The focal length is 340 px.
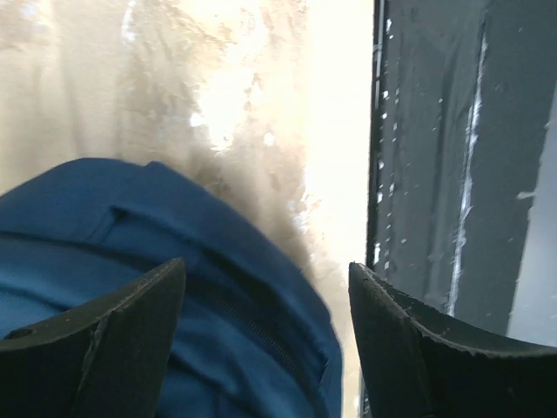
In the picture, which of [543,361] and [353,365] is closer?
[543,361]

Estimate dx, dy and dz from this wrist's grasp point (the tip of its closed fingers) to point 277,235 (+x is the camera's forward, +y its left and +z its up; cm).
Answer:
(11.4, -0.3, 0.6)

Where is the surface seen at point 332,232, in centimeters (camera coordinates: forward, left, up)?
(26.0, -3.7, -1.6)

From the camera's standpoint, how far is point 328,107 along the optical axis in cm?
23.6

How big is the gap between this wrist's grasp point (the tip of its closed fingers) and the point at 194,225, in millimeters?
57

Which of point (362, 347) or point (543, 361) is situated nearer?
point (543, 361)

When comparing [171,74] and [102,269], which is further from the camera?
[171,74]

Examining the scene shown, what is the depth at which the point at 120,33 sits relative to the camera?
0.740 ft

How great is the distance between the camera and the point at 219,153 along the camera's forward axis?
246 mm

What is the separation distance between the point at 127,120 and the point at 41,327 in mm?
198

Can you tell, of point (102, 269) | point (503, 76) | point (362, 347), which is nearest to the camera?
point (362, 347)

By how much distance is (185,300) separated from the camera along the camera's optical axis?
16.2cm

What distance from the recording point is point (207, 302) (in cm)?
16.7

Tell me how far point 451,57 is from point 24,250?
0.874 feet

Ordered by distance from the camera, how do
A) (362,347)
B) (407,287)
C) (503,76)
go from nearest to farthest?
(362,347)
(503,76)
(407,287)

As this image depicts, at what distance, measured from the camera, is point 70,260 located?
0.157 m

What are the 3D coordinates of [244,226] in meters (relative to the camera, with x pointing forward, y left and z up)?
(0.203, 0.023, -0.009)

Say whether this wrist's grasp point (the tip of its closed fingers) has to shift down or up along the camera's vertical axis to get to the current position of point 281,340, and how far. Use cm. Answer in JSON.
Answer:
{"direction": "down", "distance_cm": 4.3}

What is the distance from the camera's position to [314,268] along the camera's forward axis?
0.269 metres

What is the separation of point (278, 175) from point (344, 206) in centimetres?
5.4

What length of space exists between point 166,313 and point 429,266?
20.8 centimetres

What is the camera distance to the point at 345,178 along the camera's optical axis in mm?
249

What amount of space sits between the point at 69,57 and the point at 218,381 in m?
0.231

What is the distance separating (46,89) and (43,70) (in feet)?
0.039

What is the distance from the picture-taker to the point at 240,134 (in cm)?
24.2

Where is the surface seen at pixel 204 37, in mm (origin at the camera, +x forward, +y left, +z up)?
(225, 54, 117)

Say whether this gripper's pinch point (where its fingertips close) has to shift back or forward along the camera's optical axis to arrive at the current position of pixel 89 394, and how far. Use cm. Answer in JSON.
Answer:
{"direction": "back", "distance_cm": 7.3}
